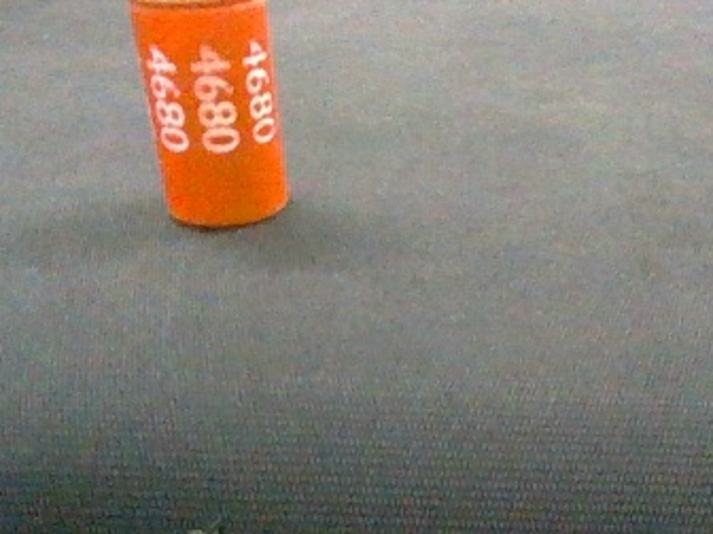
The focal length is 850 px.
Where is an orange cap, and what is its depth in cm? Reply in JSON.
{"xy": [209, 98], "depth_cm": 29.2}
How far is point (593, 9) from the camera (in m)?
0.795
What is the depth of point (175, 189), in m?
0.315
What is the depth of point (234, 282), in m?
0.284
